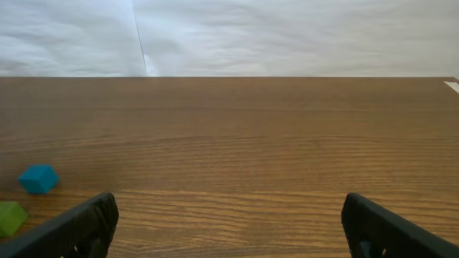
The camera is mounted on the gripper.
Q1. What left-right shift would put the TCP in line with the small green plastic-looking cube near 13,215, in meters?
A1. 0.237 meters to the left to line up with the small green plastic-looking cube near 13,215.

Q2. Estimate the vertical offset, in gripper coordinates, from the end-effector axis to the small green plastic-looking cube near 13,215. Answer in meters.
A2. In the gripper's frame, the vertical correction needed to align with the small green plastic-looking cube near 13,215 is 0.128 meters down.

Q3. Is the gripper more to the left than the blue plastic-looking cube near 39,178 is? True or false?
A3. False

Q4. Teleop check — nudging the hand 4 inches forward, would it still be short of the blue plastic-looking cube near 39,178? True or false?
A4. True

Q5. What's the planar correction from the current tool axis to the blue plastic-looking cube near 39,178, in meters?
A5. The alignment correction needed for the blue plastic-looking cube near 39,178 in the end effector's frame is 0.244 meters to the left and 0.119 meters down.

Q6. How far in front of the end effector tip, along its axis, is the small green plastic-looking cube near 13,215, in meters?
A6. Approximately 0.103 meters.

